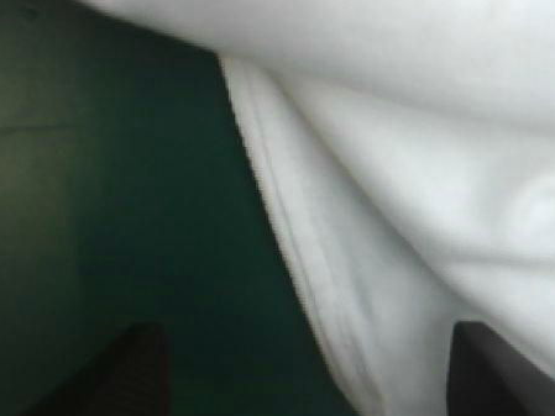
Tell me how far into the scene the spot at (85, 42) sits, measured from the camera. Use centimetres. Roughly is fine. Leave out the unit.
11
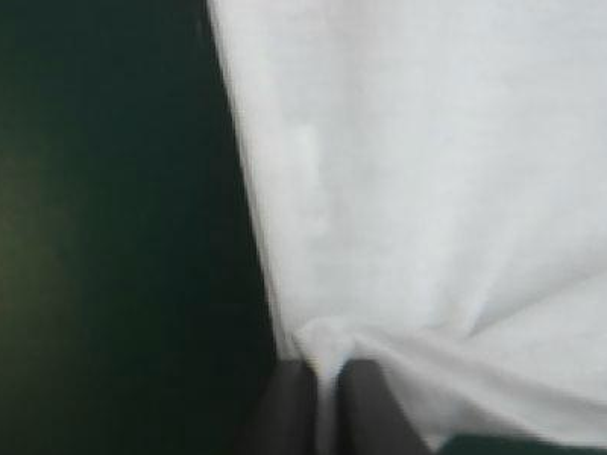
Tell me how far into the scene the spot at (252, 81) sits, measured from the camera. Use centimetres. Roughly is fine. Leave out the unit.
15
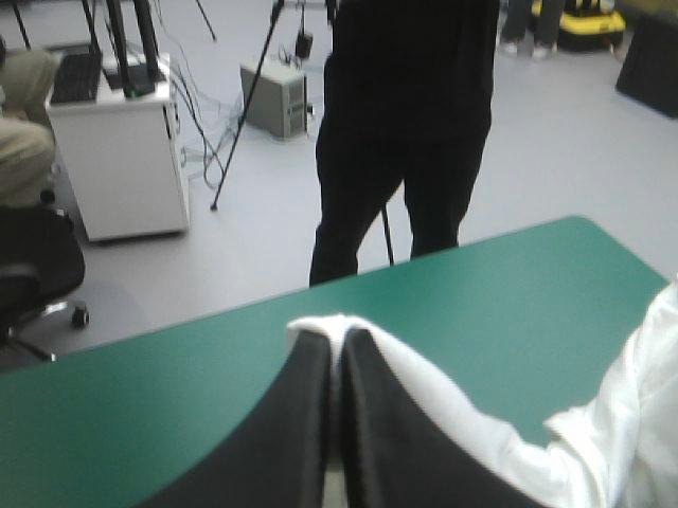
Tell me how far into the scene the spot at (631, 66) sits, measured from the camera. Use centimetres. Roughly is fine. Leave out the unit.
317
